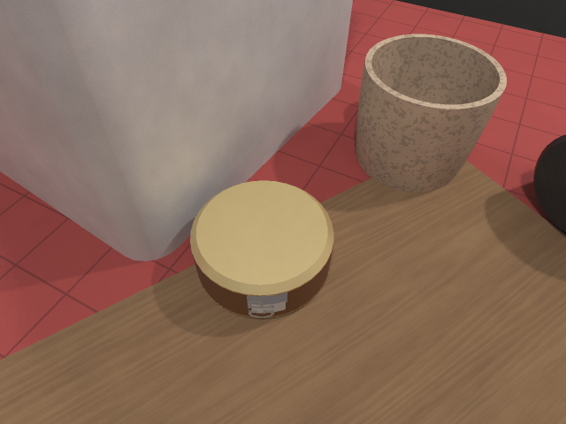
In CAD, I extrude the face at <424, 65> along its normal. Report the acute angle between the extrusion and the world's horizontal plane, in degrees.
2°.

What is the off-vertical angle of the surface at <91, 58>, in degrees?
0°.

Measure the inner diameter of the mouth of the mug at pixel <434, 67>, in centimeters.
8.3 centimeters.

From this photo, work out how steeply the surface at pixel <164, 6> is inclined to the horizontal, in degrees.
90°.

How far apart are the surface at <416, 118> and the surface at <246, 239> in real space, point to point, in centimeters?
12.9 centimeters.

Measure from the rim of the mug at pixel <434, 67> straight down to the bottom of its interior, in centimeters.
7.6 centimeters.

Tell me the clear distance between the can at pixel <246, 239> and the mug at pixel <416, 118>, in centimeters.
6.5 centimeters.

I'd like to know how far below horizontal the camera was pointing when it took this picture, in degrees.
50°.

